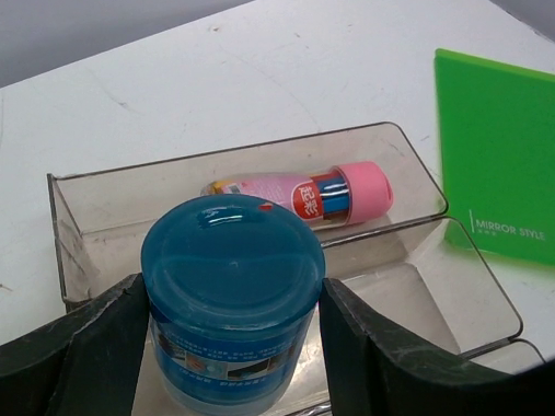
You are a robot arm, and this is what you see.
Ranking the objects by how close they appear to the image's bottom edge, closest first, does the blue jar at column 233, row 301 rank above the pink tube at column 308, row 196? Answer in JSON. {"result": "yes"}
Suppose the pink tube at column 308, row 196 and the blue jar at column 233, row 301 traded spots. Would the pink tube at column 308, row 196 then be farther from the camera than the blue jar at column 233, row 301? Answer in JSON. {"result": "no"}
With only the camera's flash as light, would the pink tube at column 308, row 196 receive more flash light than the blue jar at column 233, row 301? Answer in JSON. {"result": "no"}
